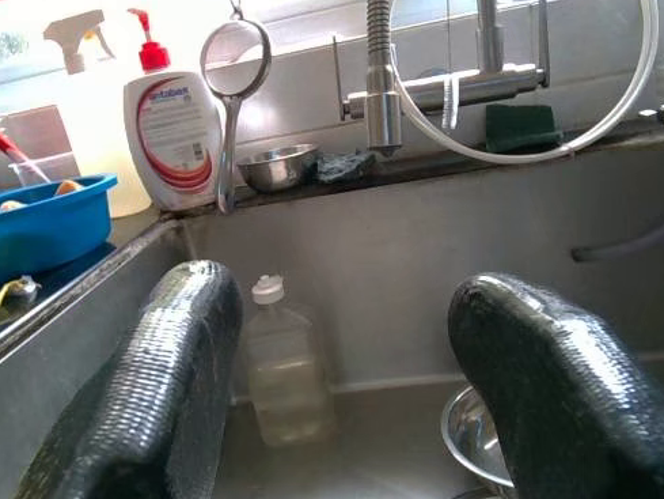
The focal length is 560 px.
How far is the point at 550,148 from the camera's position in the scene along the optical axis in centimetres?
49.2

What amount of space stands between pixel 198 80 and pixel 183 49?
0.04 metres

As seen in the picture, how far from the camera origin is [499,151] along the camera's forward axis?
49.7 cm

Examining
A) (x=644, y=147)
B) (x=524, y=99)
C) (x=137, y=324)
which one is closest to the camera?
(x=137, y=324)

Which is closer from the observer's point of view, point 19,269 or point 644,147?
point 19,269

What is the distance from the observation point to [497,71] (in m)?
0.49

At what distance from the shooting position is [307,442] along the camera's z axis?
20.55 inches

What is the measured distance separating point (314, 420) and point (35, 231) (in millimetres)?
301

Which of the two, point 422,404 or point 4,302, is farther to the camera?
point 422,404

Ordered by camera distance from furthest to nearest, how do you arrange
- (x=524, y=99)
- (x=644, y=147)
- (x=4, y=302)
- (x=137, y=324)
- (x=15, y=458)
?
(x=524, y=99), (x=644, y=147), (x=4, y=302), (x=15, y=458), (x=137, y=324)

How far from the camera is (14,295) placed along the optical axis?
36.0cm

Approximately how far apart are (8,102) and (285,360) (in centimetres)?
41.7

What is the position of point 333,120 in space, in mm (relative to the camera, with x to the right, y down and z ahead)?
(3, -132, 556)

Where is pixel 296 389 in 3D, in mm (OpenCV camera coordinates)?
(-33, 135, 514)

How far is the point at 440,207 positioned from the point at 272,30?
0.28 meters

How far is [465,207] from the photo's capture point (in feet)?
1.68

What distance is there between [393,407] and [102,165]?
39.1 centimetres

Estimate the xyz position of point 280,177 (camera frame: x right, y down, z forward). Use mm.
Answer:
(-49, -69, 524)

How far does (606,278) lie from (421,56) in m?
0.28

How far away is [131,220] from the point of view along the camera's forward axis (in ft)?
1.77

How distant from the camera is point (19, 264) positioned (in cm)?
39.9

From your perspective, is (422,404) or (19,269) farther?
(422,404)

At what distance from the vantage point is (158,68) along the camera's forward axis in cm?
52.2
